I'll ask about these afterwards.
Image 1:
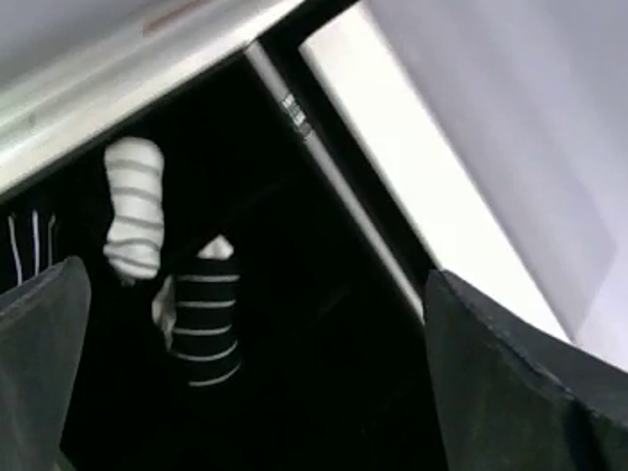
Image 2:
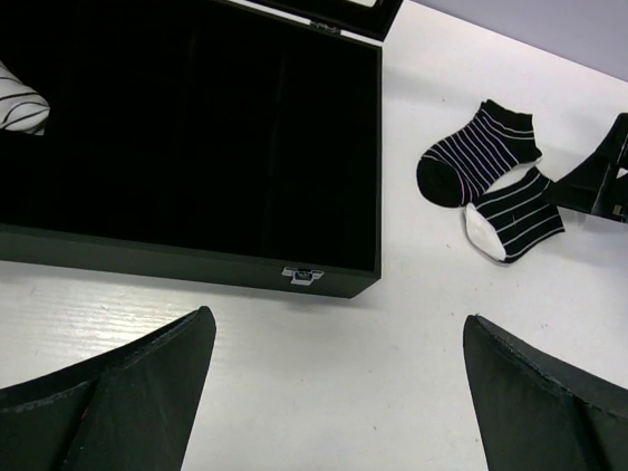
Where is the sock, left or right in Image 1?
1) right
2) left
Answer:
2
